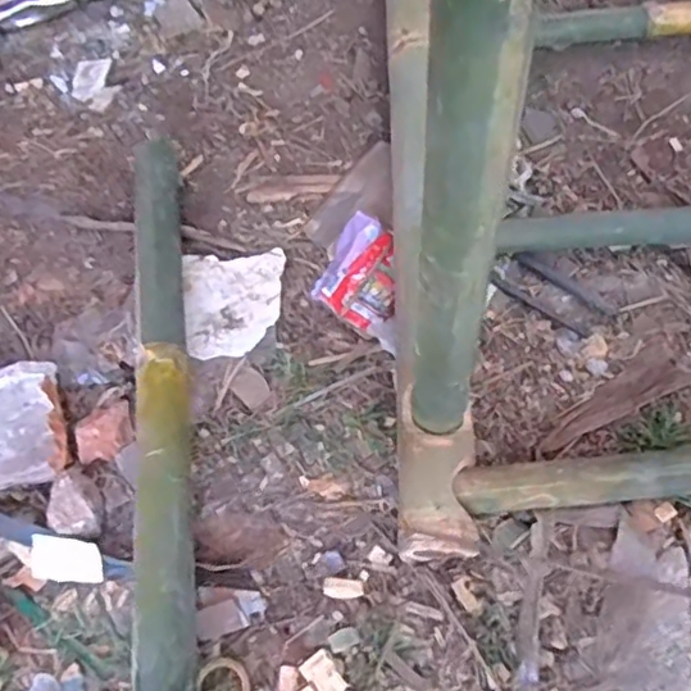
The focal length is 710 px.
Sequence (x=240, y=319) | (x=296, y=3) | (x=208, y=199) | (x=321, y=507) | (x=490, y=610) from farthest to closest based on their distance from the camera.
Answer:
(x=296, y=3), (x=208, y=199), (x=240, y=319), (x=321, y=507), (x=490, y=610)

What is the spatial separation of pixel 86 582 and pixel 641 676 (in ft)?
1.383

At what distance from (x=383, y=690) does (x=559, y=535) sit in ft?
0.576

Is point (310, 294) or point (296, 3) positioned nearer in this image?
point (310, 294)

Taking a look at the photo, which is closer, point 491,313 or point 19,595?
point 19,595

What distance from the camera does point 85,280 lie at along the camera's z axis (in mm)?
713

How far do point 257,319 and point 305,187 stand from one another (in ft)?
0.535

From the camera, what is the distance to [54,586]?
1.927 ft

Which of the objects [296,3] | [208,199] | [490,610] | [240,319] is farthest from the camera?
[296,3]

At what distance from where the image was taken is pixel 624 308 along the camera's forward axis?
2.162ft

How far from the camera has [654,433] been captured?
58.6 cm

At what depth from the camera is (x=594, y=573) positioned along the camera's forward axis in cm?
54.1

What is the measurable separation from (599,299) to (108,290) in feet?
1.539

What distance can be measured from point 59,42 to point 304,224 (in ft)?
1.385

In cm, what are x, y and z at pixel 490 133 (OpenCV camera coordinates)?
(6.1, -8.9, 29.4)

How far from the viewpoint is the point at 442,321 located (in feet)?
1.383

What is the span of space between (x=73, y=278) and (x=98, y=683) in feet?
1.194

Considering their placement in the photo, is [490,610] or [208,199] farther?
[208,199]

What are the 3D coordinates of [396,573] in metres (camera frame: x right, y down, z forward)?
(0.041, 0.177, 0.565)

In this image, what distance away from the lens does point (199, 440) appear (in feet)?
2.071

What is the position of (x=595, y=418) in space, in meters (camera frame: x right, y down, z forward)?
(0.213, 0.062, 0.600)

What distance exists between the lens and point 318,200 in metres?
0.733

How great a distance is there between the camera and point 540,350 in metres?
0.645
